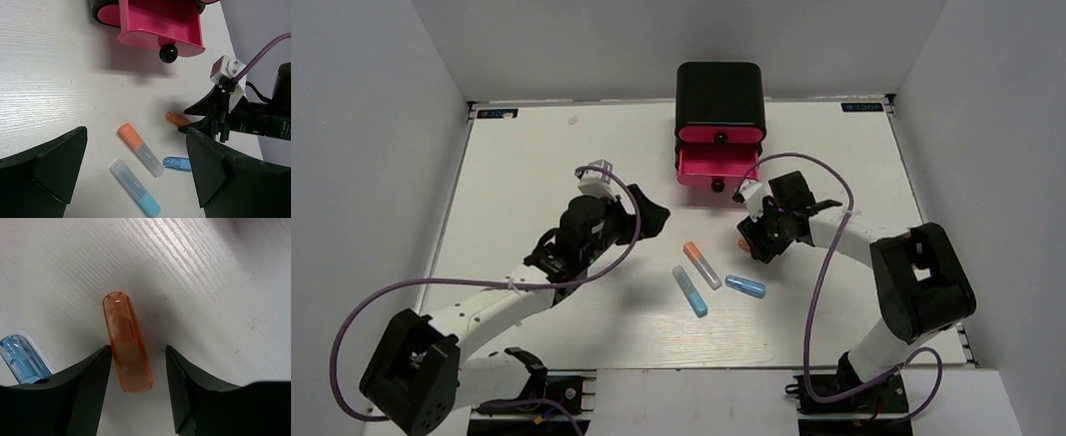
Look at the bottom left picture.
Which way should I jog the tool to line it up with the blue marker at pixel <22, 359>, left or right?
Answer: left
